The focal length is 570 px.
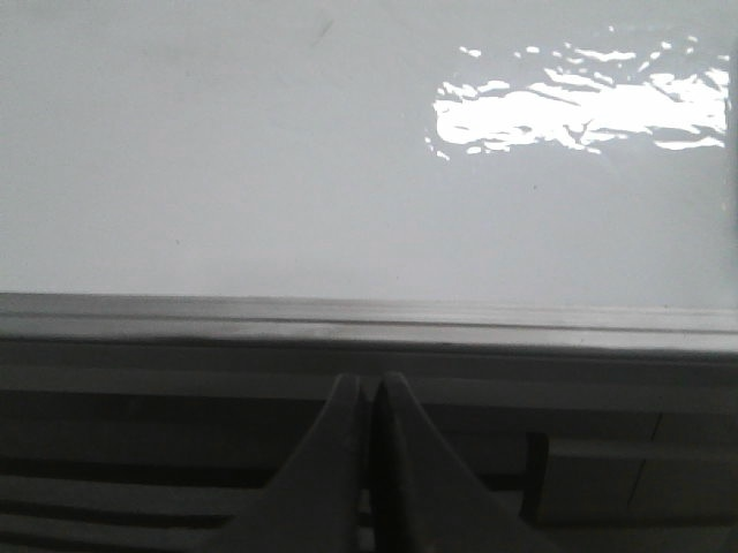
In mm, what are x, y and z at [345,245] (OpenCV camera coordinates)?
(-11, -3, 254)

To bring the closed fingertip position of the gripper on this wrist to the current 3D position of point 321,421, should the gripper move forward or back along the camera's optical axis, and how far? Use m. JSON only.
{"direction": "back", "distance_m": 0.026}

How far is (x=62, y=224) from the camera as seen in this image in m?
0.266

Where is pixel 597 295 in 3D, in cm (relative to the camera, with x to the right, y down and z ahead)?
(9.7, 1.8, 24.3)

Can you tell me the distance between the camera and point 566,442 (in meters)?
0.336

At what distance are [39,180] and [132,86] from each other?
62 mm

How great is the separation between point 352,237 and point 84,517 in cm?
30.4

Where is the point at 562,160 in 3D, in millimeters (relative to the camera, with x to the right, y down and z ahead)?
(86, -42, 256)

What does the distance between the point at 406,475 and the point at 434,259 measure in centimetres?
17.7

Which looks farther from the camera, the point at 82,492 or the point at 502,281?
the point at 82,492

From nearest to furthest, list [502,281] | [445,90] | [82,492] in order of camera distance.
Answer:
[502,281] → [445,90] → [82,492]

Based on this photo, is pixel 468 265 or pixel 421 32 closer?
pixel 468 265

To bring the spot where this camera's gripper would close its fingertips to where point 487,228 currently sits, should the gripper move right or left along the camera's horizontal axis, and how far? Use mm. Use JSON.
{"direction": "right", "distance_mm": 52}

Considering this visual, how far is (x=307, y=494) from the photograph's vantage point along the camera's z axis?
7.1 centimetres

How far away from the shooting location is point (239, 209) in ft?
0.859

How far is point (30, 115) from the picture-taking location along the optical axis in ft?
0.918

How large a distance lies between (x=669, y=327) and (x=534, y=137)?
0.099 metres

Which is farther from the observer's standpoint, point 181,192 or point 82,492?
point 82,492

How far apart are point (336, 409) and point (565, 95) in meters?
0.216

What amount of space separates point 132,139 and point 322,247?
0.107 metres

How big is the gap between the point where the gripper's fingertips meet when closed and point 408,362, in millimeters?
137

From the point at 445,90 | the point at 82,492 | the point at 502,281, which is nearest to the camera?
the point at 502,281

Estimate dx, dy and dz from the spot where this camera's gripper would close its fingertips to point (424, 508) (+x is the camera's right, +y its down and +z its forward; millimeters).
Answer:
(7, -2, -47)

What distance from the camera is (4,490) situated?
0.388 meters

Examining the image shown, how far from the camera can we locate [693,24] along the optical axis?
0.867 ft

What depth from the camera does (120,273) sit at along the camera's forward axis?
0.259 meters

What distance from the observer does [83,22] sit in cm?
28.7
